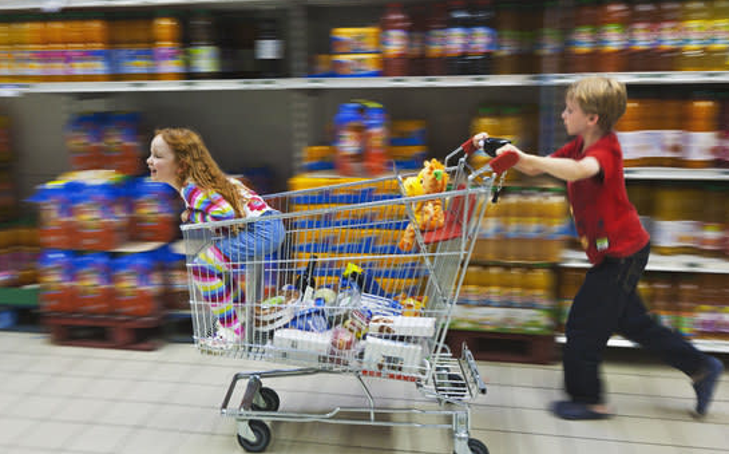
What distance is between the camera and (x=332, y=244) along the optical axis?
2958 millimetres

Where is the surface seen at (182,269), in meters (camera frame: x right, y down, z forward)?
(-1.02, 0.24, 4.01)

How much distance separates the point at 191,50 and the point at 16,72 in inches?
41.7

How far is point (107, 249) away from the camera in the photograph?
3.88 m

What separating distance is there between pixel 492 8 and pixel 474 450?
7.14 feet

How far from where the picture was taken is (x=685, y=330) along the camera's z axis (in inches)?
145

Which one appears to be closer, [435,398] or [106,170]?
[435,398]

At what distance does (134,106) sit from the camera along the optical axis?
4756 millimetres

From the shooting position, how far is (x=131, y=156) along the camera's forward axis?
4103mm

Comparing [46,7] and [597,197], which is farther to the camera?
[46,7]

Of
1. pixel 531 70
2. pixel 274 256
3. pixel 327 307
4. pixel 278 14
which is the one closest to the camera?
pixel 327 307

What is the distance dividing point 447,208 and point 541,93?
161 centimetres

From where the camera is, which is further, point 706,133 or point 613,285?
point 706,133

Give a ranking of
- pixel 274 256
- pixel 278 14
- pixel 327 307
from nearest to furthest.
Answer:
1. pixel 327 307
2. pixel 274 256
3. pixel 278 14

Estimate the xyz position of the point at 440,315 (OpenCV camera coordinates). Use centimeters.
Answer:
(28, 33, 265)

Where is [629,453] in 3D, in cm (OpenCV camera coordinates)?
(105, 89, 285)

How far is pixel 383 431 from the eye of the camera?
9.92ft

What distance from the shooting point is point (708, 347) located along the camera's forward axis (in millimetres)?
3602

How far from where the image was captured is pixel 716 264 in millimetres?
3564

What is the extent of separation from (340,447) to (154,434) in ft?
2.61

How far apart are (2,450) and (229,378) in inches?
42.3

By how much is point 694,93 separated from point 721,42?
0.87 ft

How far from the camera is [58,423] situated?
309 cm
